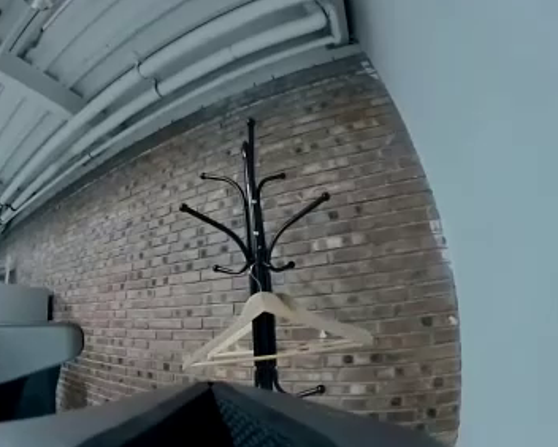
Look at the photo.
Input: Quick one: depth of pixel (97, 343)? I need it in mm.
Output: 1101 mm
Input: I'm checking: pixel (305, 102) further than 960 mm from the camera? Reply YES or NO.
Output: YES
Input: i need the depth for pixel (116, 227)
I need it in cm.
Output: 134.4 cm
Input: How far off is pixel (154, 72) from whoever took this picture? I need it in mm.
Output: 1091 mm
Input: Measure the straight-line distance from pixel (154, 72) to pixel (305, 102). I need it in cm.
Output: 79.6 cm
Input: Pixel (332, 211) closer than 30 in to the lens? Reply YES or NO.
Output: NO
